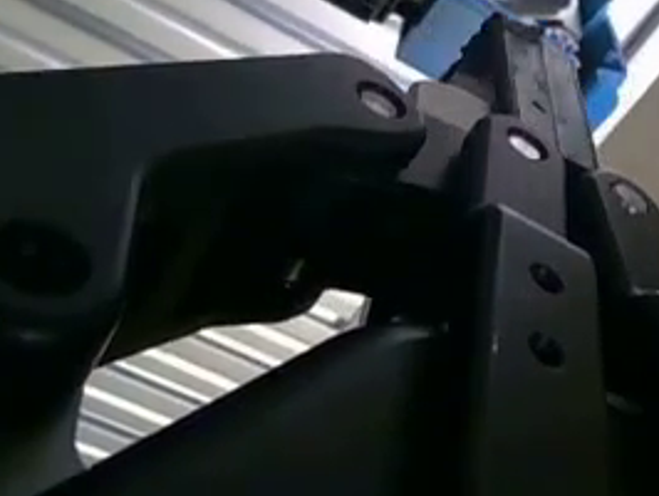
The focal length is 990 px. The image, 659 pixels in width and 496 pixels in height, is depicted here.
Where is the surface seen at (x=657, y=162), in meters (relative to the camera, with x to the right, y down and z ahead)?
(0.461, -0.117, 1.336)

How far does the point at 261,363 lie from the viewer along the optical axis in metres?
0.482

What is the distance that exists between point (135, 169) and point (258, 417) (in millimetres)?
24

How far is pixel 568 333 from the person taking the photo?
0.088 meters

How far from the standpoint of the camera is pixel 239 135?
0.315 feet

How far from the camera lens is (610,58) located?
0.605ft

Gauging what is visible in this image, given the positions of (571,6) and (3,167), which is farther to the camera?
(571,6)

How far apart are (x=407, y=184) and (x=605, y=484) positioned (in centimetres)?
4.6

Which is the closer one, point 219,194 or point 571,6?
point 219,194

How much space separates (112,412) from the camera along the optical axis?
512 mm

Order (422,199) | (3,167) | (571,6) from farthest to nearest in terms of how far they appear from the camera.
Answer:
1. (571,6)
2. (422,199)
3. (3,167)

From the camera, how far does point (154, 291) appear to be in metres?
0.100

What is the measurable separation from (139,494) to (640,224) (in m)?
0.073

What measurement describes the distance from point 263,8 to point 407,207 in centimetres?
26.1

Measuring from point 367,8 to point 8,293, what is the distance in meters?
0.126

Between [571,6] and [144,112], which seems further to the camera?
[571,6]

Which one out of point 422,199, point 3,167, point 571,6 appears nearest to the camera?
point 3,167

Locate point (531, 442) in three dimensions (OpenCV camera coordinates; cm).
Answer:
(1.5, 1.5, 7.5)

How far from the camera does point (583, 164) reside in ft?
0.424

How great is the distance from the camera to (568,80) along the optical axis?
151mm

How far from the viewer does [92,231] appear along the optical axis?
79 millimetres

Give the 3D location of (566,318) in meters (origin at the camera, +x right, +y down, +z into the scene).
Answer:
(0.022, 0.007, 0.090)
